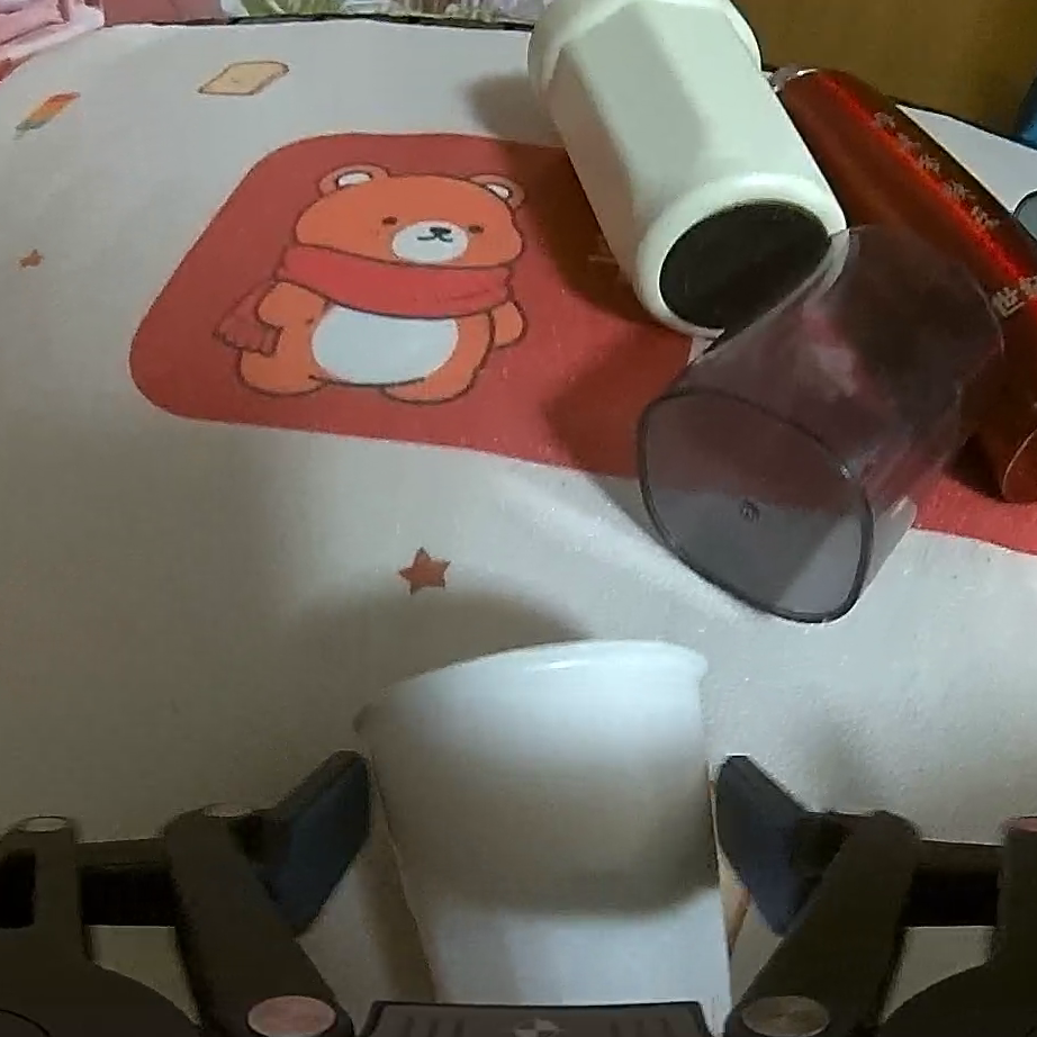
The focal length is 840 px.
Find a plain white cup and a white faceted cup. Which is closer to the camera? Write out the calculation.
Plain white cup: pixel (553, 822), depth ≈ 12.0 cm
White faceted cup: pixel (677, 136), depth ≈ 21.7 cm
Depths: 12.0 < 21.7
Answer: plain white cup
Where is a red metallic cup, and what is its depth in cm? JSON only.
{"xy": [991, 274], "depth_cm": 21.7}
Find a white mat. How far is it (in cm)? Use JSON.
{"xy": [104, 485], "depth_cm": 21.4}
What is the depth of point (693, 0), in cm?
24.6
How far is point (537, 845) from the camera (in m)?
0.120
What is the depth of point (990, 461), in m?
0.222
